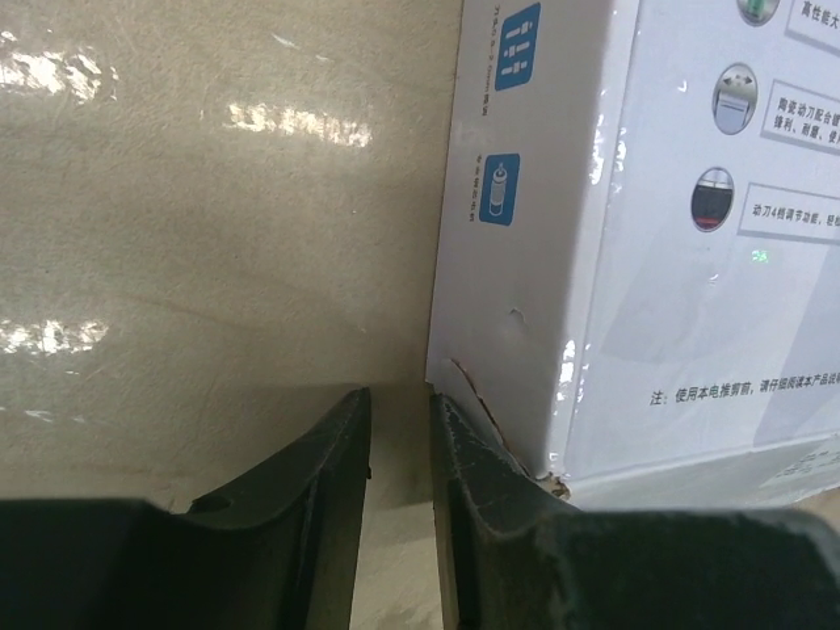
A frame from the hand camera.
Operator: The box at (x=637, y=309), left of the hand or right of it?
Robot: Right.
